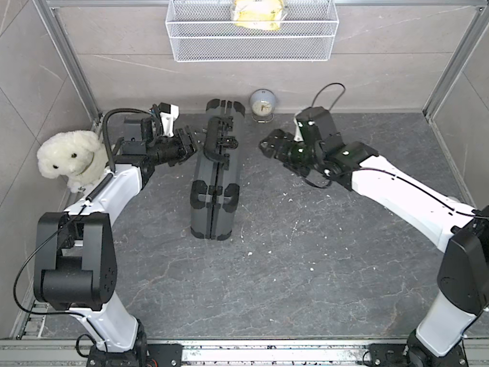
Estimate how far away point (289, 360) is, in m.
0.765
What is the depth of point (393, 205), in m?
0.555
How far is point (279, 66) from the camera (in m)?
1.120
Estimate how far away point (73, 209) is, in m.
0.512
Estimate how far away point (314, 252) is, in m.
0.916
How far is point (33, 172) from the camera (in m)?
0.901
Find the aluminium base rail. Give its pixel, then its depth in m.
(7, 364), 0.766 m
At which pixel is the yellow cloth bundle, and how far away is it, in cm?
(257, 6), 87.1 cm
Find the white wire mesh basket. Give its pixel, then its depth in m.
(197, 28), 0.918 m
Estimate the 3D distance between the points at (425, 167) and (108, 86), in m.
1.059
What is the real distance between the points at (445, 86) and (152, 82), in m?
0.970
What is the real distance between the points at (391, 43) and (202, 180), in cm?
72.3
